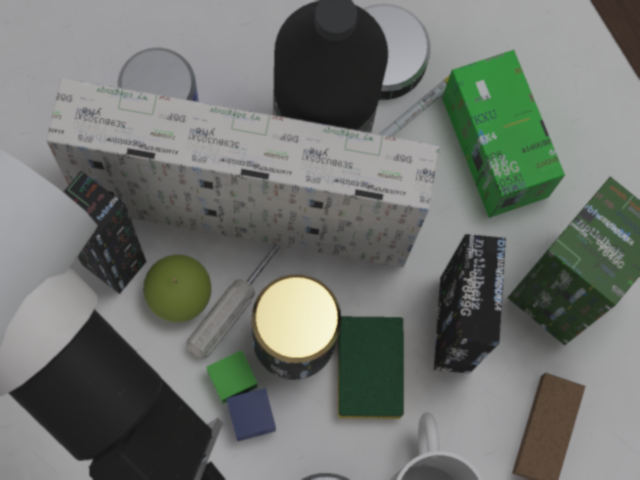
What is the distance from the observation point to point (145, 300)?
1.28 meters

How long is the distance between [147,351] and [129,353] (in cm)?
43.0

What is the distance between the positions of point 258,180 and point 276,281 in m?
0.11

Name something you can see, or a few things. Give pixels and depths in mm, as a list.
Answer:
- pen (415,109): 1323 mm
- block (232,376): 1240 mm

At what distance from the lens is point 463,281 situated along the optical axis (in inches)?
44.27

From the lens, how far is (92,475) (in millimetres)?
836

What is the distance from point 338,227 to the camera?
119.7cm

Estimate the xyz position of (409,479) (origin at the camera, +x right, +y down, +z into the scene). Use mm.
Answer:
(78, 209, 1250)

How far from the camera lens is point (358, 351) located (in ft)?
4.11

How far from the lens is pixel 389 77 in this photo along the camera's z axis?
1.30 meters

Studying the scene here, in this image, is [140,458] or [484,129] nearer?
[140,458]

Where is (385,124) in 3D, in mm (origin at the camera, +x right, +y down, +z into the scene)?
(61, -107, 1329)

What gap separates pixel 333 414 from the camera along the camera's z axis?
4.150ft

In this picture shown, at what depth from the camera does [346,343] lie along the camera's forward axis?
4.116 feet

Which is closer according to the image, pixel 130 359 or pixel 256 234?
pixel 130 359

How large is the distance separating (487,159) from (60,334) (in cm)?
54.1

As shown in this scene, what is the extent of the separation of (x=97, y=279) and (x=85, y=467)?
16.7cm

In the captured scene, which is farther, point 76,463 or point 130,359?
point 76,463
